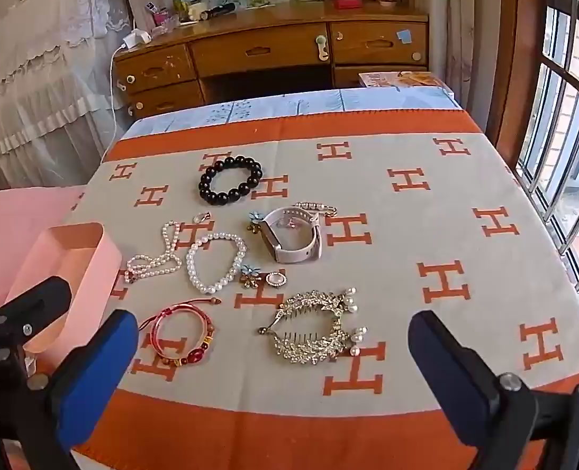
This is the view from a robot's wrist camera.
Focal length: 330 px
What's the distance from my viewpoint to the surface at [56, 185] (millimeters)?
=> 1368
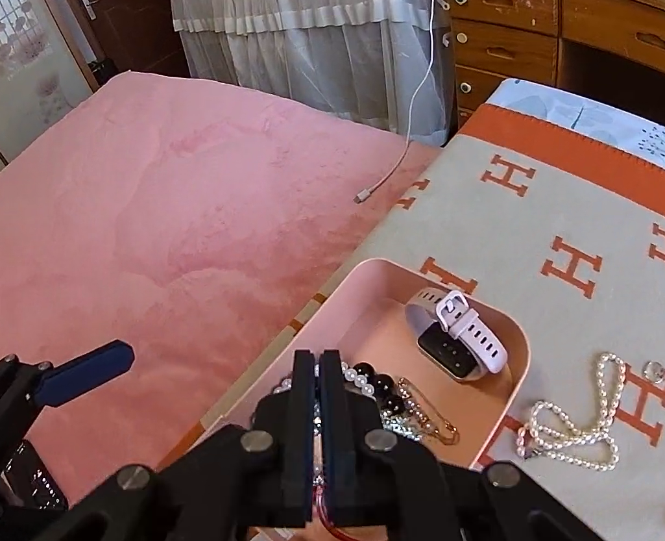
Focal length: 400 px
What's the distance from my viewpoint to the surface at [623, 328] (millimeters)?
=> 230
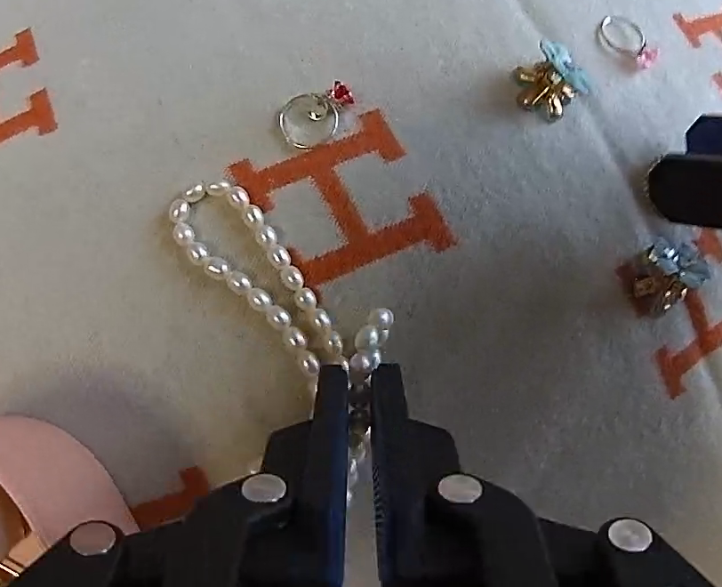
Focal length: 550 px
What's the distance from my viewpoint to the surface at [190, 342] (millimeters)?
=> 138
